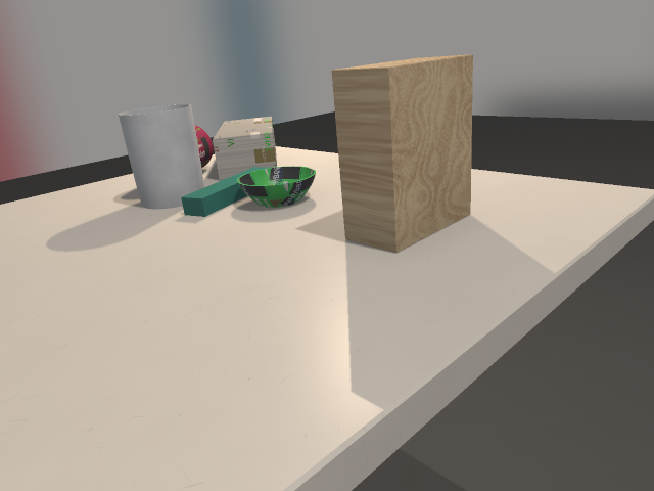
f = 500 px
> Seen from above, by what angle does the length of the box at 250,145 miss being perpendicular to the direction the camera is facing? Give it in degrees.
84
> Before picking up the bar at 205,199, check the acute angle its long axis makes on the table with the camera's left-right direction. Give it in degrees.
63
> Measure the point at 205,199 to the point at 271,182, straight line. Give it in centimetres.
9.6
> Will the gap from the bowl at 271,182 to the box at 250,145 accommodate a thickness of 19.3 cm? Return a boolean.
False
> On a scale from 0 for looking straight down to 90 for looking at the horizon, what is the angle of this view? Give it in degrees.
69
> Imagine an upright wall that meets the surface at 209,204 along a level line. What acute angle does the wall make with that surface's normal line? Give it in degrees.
90
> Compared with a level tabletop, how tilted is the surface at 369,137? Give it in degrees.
90
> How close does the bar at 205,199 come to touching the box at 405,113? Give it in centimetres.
19.1
